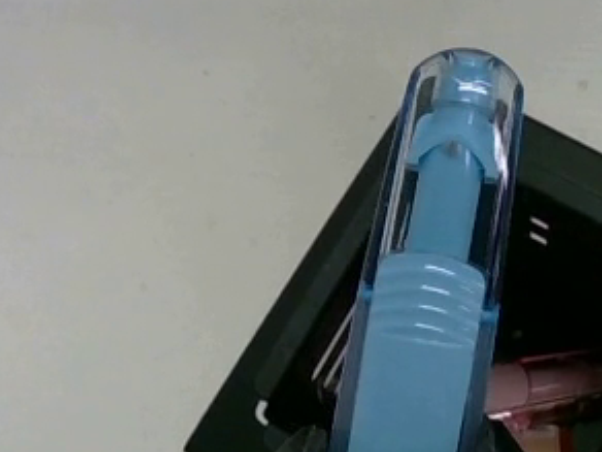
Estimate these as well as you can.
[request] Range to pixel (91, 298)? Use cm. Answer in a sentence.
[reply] The camera is 34.5 cm from pixel (91, 298).
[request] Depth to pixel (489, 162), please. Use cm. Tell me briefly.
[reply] Around 13.9 cm.
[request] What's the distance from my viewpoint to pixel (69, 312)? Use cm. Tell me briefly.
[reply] Somewhere near 34.6 cm.
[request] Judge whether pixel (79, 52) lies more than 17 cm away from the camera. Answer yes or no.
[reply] Yes.
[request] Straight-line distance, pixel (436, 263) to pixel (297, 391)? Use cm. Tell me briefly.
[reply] roughly 6.4 cm
